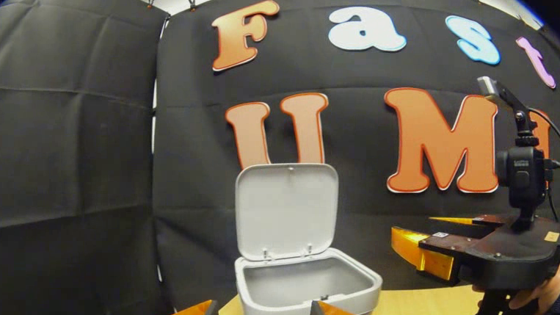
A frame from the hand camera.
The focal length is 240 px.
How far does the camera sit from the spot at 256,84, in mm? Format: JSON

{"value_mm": 782}

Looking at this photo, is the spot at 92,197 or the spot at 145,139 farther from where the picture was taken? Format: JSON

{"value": "spot at 145,139"}

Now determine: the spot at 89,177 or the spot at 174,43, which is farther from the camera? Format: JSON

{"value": "spot at 174,43"}

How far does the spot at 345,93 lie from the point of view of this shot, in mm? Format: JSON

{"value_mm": 671}

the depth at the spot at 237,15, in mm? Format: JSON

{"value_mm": 842}

